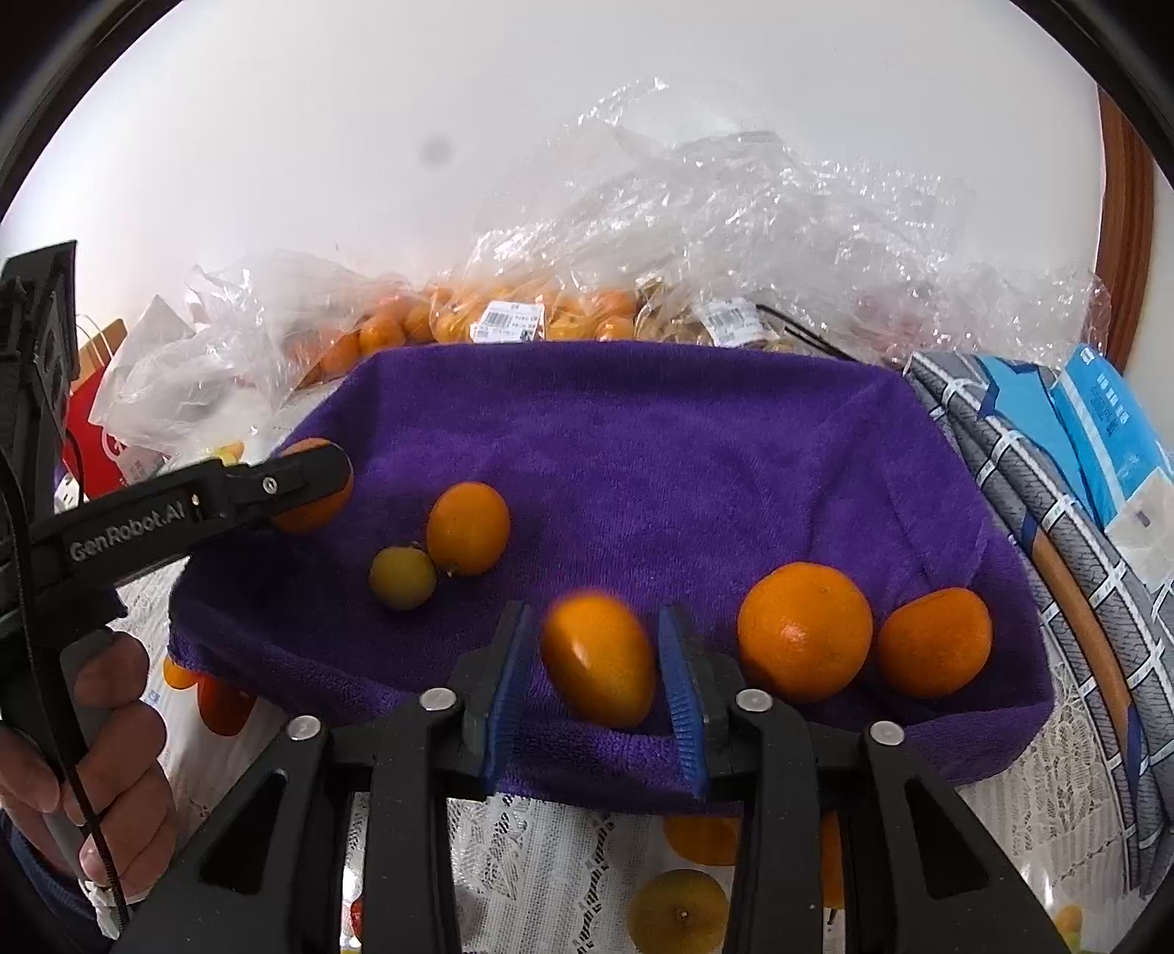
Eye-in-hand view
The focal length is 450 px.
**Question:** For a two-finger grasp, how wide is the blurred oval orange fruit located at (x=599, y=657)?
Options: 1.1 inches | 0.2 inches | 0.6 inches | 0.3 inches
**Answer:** 1.1 inches

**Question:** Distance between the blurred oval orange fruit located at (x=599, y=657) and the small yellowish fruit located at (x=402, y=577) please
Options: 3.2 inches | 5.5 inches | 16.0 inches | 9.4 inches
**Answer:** 3.2 inches

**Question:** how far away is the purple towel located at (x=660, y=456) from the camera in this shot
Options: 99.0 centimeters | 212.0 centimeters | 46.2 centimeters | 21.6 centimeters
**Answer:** 21.6 centimeters

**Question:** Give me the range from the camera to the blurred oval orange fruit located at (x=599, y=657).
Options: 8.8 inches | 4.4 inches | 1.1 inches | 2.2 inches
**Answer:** 4.4 inches

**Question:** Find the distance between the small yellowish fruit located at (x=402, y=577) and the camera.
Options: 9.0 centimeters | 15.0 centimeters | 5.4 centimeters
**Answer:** 15.0 centimeters

